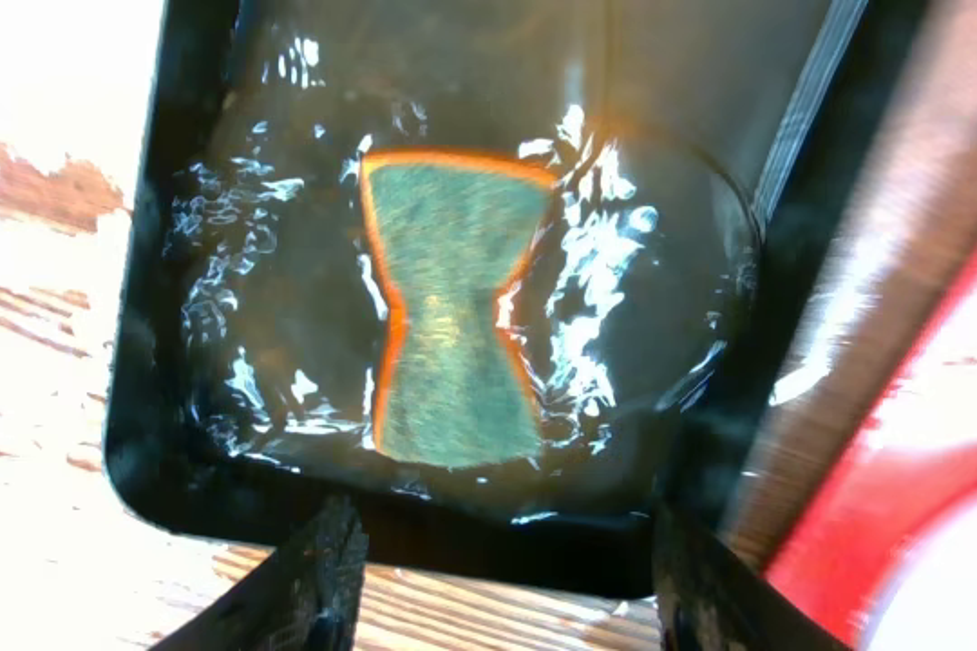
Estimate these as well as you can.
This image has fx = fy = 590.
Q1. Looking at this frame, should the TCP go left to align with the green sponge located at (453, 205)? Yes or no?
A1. yes

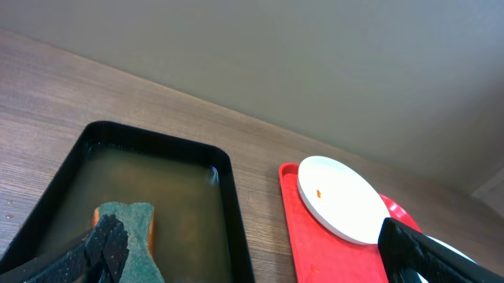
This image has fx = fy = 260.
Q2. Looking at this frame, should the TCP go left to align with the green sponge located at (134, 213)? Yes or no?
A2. yes

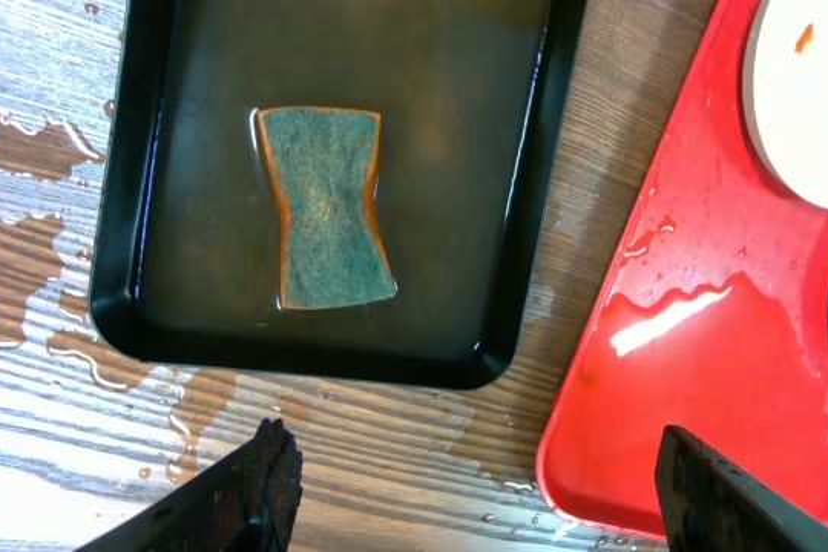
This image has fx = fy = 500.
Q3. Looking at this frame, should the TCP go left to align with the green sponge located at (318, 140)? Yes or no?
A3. yes

